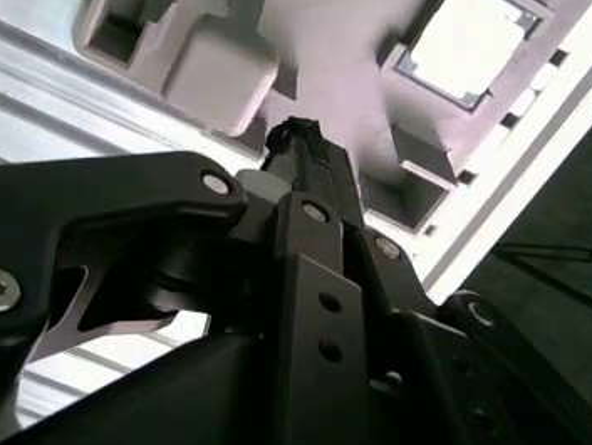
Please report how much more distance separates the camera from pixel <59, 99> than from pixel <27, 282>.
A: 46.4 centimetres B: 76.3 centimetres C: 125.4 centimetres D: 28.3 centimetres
D
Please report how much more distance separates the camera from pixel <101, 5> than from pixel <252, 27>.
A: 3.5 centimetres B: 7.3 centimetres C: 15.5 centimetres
B
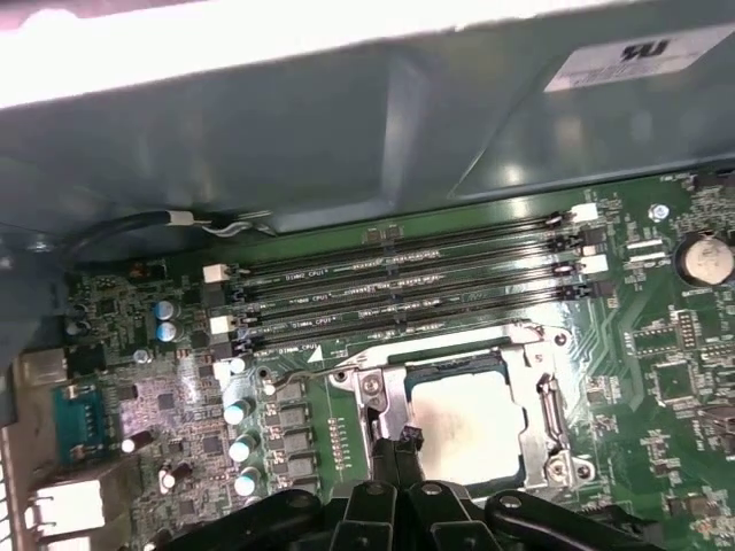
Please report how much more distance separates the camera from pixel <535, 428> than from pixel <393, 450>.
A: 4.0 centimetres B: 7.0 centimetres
A
